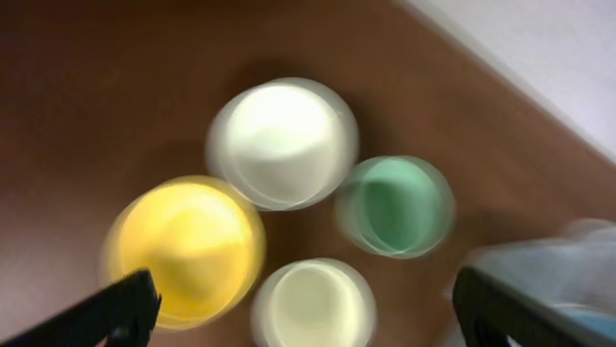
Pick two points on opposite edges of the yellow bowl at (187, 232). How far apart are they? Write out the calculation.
True size ~ 12.9 cm
Opposite edges: (134, 202), (240, 298)
Apparent size = sqrt((240 - 134)**2 + (298 - 202)**2) = 143 px
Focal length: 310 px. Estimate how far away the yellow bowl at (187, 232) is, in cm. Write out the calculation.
Distance = focal length * true size / apparent size = 310 * 12.9 / 143 = 28.0 cm
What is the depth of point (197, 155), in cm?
32.6
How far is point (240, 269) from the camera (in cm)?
30.0
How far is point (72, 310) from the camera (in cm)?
6.8
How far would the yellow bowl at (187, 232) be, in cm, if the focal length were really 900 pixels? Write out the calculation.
Distance = focal length * true size / apparent size = 900 * 12.9 / 143 = 81.2 cm
